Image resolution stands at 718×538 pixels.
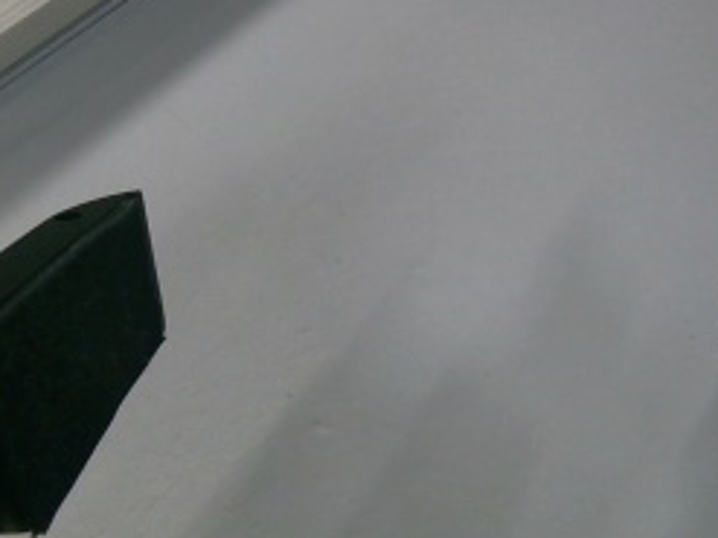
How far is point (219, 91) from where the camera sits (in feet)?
0.605

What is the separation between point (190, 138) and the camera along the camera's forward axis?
17.7 centimetres

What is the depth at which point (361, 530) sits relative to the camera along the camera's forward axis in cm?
12.5

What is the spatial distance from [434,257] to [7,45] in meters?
0.140

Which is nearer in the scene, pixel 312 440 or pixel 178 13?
pixel 312 440

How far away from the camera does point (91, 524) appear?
13.2 centimetres

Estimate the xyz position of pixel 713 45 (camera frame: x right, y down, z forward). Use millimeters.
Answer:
(103, -65, 173)

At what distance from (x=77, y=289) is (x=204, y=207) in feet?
0.279

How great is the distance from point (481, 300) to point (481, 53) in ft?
0.261

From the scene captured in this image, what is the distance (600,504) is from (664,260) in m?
0.058

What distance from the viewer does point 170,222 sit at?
0.165 meters

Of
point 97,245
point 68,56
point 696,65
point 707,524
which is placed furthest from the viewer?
point 68,56

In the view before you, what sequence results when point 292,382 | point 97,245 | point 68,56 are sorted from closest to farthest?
point 97,245
point 292,382
point 68,56

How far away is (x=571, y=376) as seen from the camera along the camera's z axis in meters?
0.134

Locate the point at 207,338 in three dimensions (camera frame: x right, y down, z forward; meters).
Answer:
(-0.034, 0.016, 0.148)

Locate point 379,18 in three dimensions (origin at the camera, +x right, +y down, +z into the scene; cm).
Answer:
(0.6, -7.7, 19.2)

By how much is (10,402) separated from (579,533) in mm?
100

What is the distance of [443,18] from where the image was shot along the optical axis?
0.189 m

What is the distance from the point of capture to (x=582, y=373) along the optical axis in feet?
0.440

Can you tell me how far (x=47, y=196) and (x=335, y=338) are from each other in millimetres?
90

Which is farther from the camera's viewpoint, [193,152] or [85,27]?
[85,27]

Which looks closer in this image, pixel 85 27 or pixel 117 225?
pixel 117 225

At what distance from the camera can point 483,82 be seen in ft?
0.575
